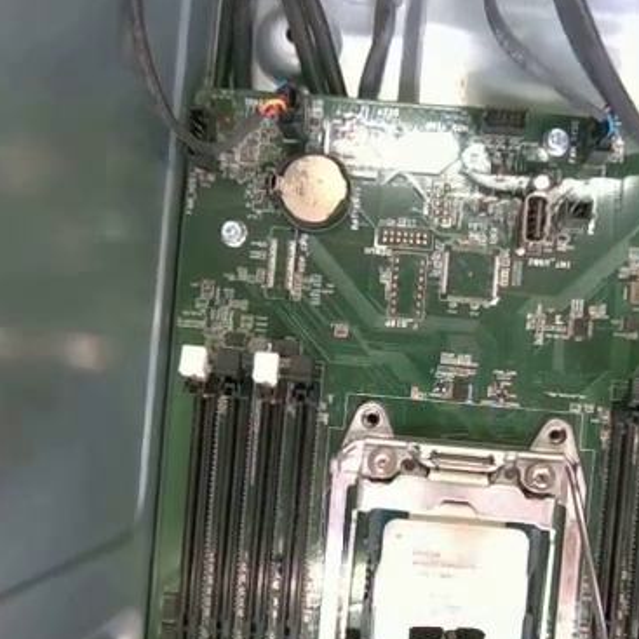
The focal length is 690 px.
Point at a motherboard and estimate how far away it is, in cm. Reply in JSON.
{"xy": [448, 279], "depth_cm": 20.8}
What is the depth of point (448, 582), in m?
0.20
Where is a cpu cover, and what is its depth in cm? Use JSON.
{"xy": [448, 474], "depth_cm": 20.2}
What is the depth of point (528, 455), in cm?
20.2
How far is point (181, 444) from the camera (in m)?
0.21
